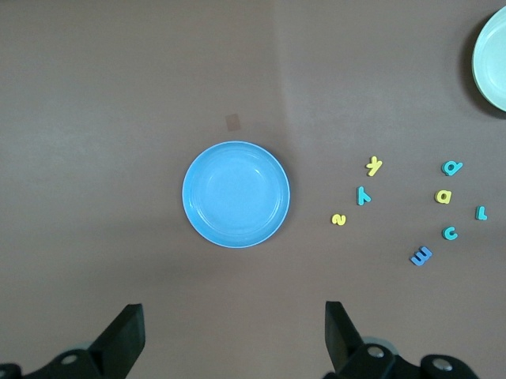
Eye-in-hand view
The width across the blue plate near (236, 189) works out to 7.8in.
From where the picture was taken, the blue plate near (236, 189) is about 22.8in away.
